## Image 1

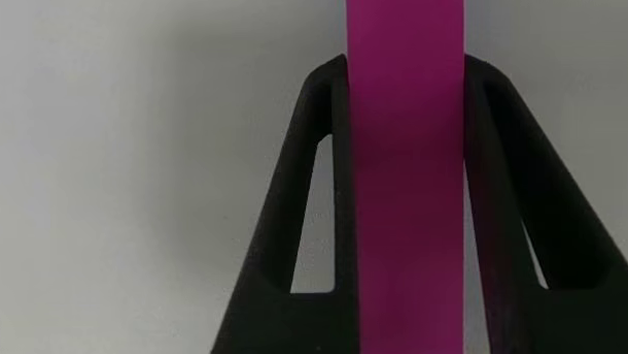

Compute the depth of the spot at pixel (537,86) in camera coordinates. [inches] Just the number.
4.8
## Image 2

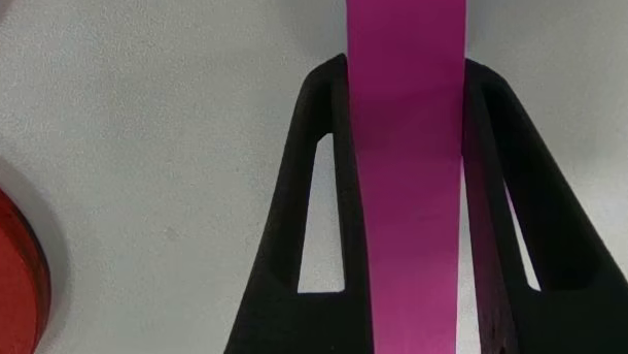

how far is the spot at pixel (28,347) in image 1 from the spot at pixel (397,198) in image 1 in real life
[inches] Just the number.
3.7
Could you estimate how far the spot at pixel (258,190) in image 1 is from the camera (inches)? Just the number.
5.4
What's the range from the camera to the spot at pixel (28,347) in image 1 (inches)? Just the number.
6.1
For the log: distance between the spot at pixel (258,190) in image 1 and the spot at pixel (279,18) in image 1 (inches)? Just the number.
1.4
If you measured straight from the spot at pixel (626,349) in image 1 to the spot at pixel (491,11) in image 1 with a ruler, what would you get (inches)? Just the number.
2.8
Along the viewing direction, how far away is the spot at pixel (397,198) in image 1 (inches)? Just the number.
4.5
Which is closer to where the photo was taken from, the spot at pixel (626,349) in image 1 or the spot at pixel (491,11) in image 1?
spot at pixel (626,349) in image 1
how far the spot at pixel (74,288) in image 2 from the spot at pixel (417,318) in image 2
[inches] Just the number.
3.0
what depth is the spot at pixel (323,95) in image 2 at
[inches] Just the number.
4.5
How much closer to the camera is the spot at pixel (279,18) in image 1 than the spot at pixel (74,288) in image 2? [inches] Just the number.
1.0
